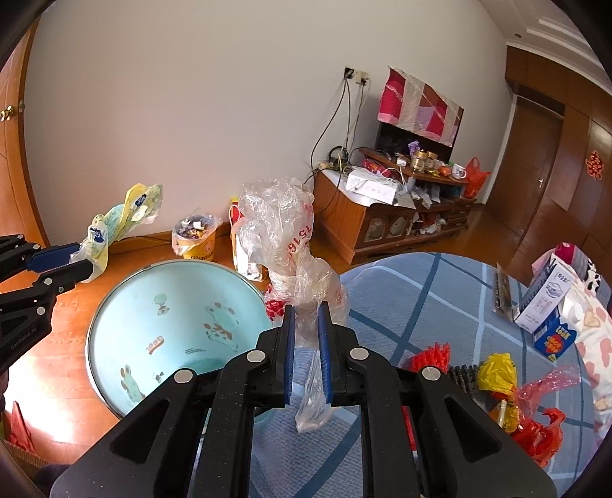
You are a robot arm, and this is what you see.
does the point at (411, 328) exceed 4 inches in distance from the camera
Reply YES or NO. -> YES
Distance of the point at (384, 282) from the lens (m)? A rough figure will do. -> ~0.30 metres
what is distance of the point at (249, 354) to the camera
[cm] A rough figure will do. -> ~8 centimetres
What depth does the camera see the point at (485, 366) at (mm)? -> ~179 millimetres
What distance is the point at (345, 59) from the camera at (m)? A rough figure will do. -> ~1.03 metres
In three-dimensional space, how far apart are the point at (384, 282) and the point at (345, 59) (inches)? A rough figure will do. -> ~54 inches
